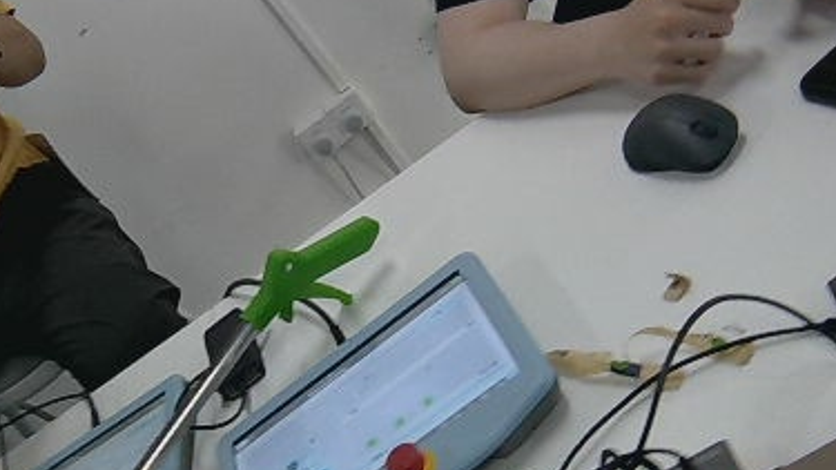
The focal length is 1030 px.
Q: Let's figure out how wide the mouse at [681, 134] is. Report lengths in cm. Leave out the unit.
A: 8.9
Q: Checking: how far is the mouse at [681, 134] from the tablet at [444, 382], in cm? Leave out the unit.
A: 27.8
